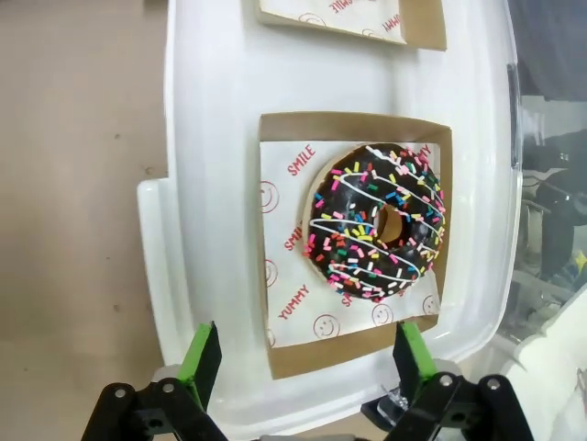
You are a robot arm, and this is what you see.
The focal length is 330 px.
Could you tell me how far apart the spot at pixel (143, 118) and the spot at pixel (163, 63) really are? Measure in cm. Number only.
3.0
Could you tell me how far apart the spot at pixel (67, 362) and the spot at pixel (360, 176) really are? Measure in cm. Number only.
20.6
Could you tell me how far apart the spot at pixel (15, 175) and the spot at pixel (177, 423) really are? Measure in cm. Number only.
15.9
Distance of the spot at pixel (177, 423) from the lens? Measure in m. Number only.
0.075
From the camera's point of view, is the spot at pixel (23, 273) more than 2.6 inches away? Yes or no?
Yes.
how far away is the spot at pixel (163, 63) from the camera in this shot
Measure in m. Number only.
0.150
